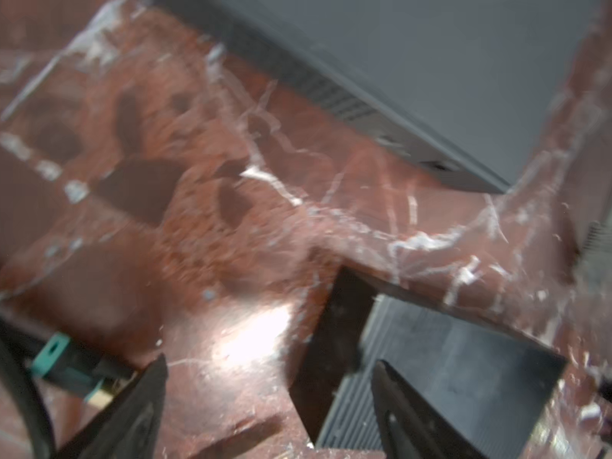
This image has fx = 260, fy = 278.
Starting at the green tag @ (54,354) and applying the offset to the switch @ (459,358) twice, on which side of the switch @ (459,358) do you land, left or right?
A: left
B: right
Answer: B
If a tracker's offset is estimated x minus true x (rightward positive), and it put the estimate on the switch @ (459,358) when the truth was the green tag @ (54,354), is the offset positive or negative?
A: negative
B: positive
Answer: B
